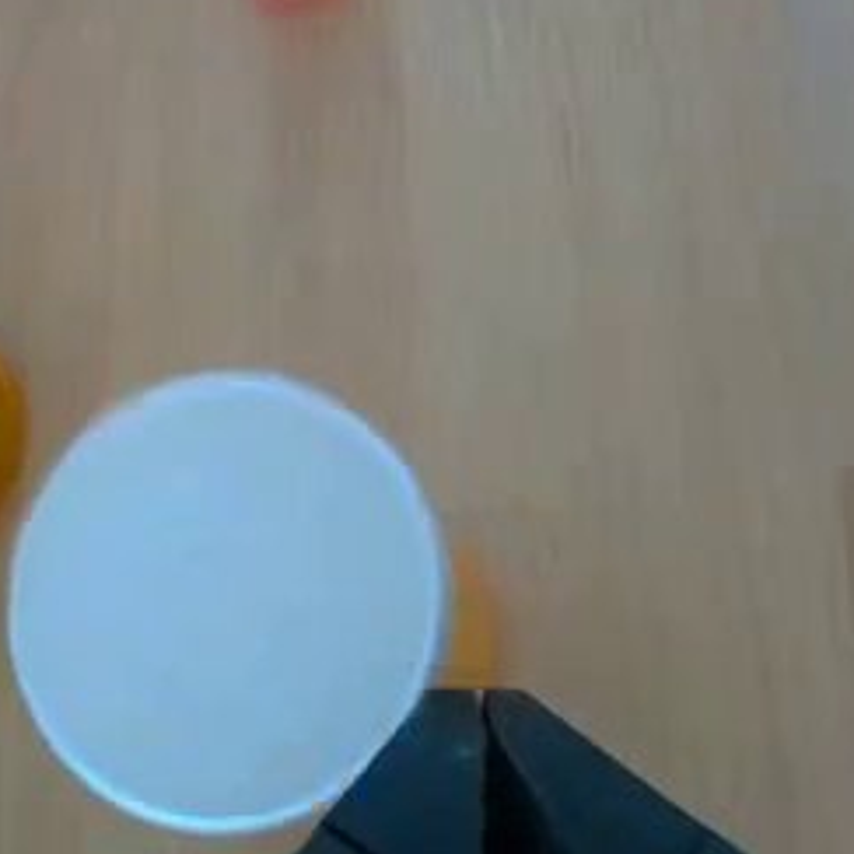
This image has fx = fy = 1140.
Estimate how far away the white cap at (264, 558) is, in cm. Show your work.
Physical span ≈ 4.7 cm
Edge pixels: (63, 760), (383, 441)
Span in the image = √((383 - 63)² + (760 - 441)²) = 452 px
Distance = focal length · physical span / span in the image = 1140 · 4.7 / 452 = 11.9 cm
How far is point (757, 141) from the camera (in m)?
0.175
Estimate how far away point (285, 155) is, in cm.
19.5
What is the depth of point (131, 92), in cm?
20.2
